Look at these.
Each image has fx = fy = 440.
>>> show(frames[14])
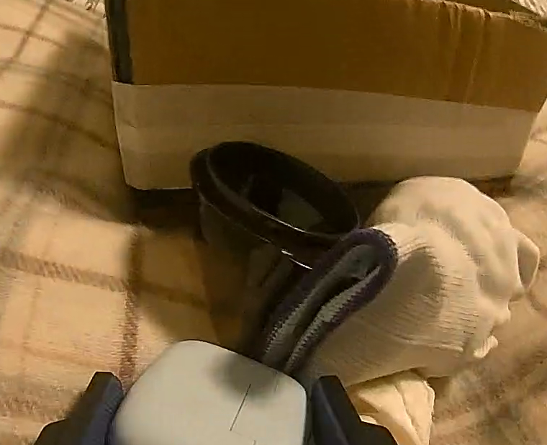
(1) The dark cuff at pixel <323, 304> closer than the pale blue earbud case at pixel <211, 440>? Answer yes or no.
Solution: No
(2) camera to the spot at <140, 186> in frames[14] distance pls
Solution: 0.182 m
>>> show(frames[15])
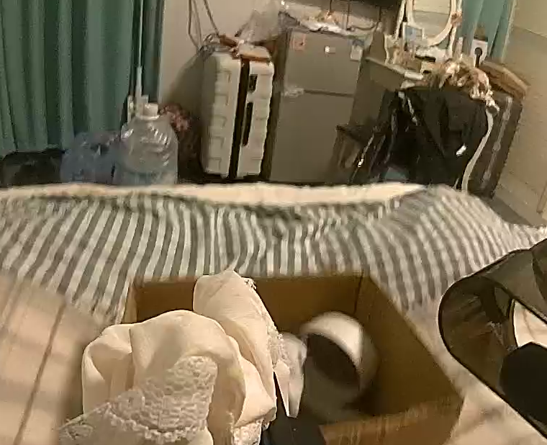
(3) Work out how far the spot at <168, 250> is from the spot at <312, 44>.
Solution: 1.729 m
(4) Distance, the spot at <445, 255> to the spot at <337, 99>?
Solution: 1.757 m
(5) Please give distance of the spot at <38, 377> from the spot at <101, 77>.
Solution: 2.171 m
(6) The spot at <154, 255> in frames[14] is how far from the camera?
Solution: 0.152 m
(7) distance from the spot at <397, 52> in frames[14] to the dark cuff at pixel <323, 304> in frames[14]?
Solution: 0.111 m
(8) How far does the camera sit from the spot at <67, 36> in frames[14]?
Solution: 0.270 m
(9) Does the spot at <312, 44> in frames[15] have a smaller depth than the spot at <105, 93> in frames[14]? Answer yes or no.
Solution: No
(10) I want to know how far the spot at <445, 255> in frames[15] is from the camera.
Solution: 0.516 m
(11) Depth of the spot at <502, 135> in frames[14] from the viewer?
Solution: 0.208 m
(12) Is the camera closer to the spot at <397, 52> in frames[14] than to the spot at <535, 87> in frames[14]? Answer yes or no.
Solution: Yes
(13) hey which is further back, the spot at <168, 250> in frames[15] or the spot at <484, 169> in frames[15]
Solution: The spot at <484, 169> in frames[15]
